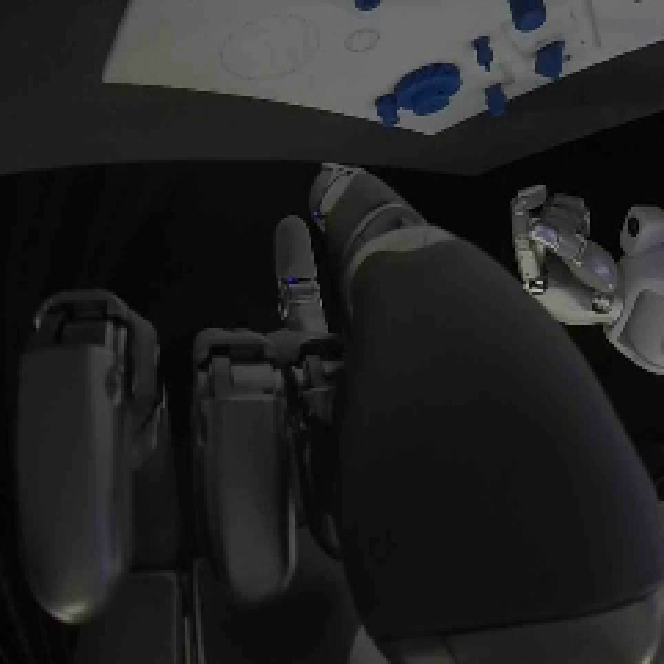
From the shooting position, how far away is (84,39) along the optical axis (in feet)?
0.490

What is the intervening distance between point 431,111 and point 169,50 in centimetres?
23.2

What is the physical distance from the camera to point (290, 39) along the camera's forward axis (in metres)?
0.199

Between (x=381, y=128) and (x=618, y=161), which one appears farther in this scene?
(x=618, y=161)

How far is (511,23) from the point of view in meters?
0.207

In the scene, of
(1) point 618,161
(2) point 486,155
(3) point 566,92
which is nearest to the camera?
(3) point 566,92

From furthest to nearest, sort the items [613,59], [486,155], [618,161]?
[618,161]
[486,155]
[613,59]

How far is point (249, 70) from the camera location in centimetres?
21.9

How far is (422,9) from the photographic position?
0.187m

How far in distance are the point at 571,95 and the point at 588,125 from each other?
200 mm

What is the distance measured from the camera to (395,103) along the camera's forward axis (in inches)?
11.94

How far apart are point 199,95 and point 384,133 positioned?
242mm

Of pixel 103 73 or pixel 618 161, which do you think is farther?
pixel 618 161

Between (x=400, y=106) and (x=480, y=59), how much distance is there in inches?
3.31

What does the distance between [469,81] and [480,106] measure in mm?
80

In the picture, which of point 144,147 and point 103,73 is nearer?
point 103,73

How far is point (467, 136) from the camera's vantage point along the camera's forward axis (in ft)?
1.577

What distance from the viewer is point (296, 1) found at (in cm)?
16.6

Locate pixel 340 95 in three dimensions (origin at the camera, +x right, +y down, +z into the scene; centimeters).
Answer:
(0.4, -16.0, 28.5)

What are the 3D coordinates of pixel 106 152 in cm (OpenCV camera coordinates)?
(-19.3, -11.4, 26.5)

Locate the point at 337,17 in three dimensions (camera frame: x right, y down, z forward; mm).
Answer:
(-1, -149, 188)

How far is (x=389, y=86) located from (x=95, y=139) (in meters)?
0.248

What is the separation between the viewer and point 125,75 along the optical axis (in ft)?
0.598
